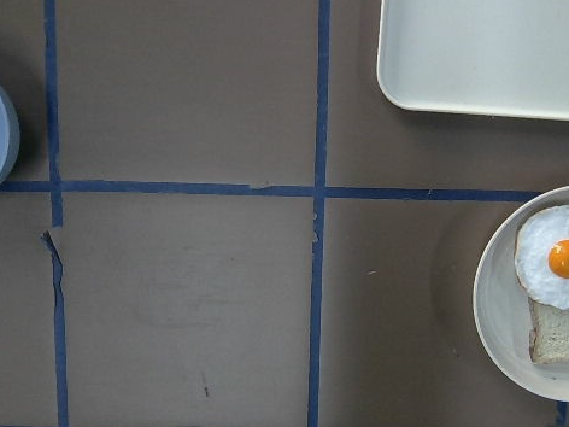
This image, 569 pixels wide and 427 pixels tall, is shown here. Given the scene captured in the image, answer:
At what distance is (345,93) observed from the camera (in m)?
0.505

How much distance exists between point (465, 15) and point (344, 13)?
0.352 ft

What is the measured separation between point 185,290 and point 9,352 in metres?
0.180

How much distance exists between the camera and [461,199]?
50.6 centimetres

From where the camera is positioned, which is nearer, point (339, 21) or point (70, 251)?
point (339, 21)

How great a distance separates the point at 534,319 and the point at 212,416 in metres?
0.318

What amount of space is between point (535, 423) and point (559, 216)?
0.677 feet

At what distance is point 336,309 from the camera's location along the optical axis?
0.522 m

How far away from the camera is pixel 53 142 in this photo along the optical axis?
1.726 feet

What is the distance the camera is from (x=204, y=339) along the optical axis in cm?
53.2

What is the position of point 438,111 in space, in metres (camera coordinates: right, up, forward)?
(0.136, 0.090, 0.490)

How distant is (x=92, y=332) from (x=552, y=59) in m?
0.491

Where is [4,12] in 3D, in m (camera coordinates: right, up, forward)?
(-0.246, 0.176, 0.520)

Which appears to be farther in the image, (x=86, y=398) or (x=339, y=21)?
(x=86, y=398)

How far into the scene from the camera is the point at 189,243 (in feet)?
1.724

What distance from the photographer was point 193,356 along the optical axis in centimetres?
53.4

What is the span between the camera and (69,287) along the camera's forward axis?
536 millimetres

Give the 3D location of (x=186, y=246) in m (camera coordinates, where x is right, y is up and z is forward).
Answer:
(-0.091, -0.031, 0.526)

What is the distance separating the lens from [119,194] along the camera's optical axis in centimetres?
52.6

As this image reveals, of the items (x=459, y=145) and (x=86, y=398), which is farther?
(x=86, y=398)
